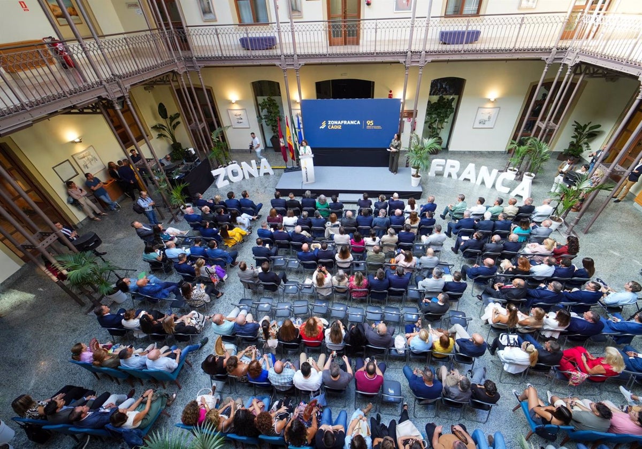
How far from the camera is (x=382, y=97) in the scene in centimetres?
1215

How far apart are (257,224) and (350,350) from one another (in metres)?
5.32

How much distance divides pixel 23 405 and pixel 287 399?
12.6 ft

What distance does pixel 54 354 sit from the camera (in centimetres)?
593

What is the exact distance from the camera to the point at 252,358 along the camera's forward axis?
4.88 m

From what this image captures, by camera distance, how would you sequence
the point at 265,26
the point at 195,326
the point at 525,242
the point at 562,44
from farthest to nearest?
1. the point at 265,26
2. the point at 562,44
3. the point at 525,242
4. the point at 195,326

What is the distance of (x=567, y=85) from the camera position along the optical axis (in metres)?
8.99

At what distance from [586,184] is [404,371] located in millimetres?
7241

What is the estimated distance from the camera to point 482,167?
33.9 feet

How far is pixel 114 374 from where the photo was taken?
515cm

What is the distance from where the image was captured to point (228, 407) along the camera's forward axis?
4.21 meters

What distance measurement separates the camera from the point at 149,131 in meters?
12.7

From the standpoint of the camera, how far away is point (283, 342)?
5.05 meters

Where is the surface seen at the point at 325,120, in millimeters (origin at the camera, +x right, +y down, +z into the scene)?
(151, -3923, 11016)

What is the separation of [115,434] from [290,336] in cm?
276

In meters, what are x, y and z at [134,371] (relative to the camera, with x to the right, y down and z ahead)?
(-3.14, 2.48, 4.95)

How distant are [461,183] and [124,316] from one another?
10576 millimetres

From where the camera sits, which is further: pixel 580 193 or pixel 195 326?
pixel 580 193

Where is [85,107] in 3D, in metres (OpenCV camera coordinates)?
(-6.11, -3.04, 7.61)

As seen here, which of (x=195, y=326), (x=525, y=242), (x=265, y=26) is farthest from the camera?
(x=265, y=26)

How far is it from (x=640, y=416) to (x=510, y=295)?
84.6 inches

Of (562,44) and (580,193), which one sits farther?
(562,44)

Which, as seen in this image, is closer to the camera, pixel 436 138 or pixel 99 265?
pixel 99 265
